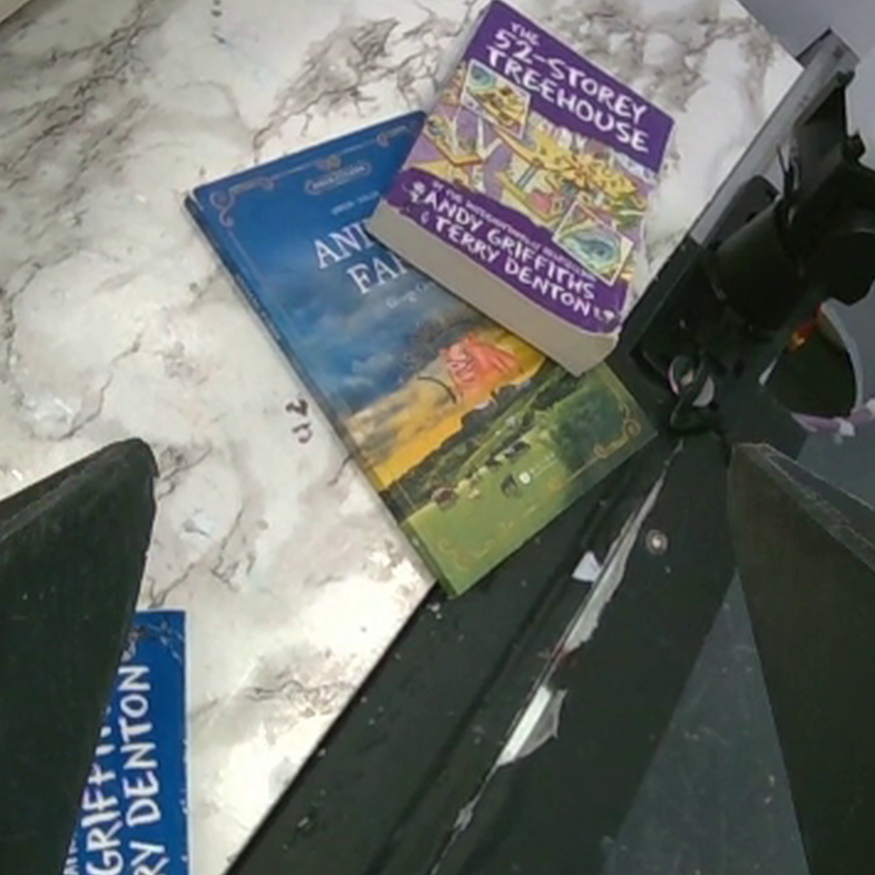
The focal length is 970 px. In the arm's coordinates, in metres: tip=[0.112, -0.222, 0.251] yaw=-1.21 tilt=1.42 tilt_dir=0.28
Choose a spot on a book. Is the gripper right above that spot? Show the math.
Book: at (479, 442)
Spot straight below the gripper: (152, 691)
Offset right in the picture ≈ 0.130 m
Offset up in the picture ≈ 0.123 m
Picture right, in the arm's axes = (cos(yaw), sin(yaw)) = (cos(-1.21), sin(-1.21)) = (0.353, -0.936)
Picture up, in the arm's axes = (-sin(yaw), cos(yaw)) = (0.936, 0.353)
Move = offset right × picture right + offset up × picture up = 0.130 × (0.353, -0.936) + 0.123 × (0.936, 0.353) = (0.161, -0.078) m
Target = tip + move = (0.112, -0.222) + (0.161, -0.078) = (0.273, -0.300) m
Distance to move = √(0.161² + (-0.078)²) = 0.179 m
Lined up (within 0.02 m)? 0.179 ≥ 0.02, so no
